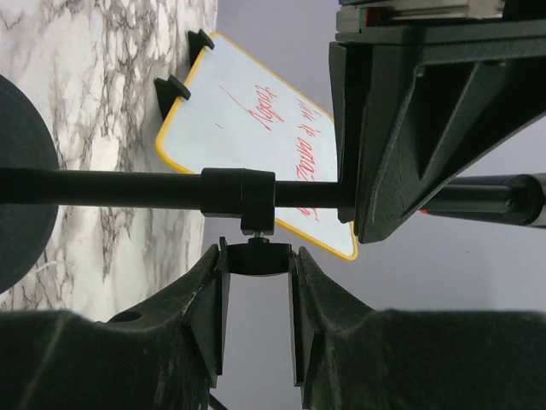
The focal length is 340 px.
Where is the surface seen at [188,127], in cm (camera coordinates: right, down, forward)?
(-9.5, -8.8, 36.7)

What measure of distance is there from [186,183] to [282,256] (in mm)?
50

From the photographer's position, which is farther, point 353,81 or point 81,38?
point 81,38

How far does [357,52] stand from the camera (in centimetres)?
13.1

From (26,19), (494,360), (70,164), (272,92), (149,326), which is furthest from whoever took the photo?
(272,92)

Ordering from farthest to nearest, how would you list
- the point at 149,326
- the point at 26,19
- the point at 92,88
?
the point at 92,88 → the point at 26,19 → the point at 149,326

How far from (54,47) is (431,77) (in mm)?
228

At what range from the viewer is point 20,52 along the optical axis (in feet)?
0.613

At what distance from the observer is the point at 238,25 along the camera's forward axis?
0.709 metres

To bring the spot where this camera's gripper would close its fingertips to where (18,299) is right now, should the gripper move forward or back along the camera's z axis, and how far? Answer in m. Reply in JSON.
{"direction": "forward", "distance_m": 0.044}

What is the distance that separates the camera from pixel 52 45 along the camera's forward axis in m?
0.212

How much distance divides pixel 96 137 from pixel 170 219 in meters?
0.197

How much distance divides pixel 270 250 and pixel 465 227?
0.605 m

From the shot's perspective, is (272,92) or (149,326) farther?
(272,92)

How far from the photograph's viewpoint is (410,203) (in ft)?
0.456

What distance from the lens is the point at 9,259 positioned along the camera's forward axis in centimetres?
16.1

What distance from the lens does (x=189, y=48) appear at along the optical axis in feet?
1.604

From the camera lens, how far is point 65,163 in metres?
0.229

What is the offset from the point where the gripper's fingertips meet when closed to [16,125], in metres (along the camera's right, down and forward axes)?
(-0.122, -0.060, 0.014)

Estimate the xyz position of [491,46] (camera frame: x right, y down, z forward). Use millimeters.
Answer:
(63, -47, 96)

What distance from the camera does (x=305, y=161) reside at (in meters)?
0.493

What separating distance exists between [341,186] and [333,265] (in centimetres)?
50.7

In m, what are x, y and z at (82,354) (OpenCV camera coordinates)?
(-0.022, 0.017, 0.038)

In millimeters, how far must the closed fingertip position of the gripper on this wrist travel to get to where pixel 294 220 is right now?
244

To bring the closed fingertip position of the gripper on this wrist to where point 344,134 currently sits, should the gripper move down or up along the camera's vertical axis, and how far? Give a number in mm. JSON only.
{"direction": "up", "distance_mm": 51}

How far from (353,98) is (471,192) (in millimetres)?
70

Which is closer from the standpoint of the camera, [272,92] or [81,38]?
[81,38]
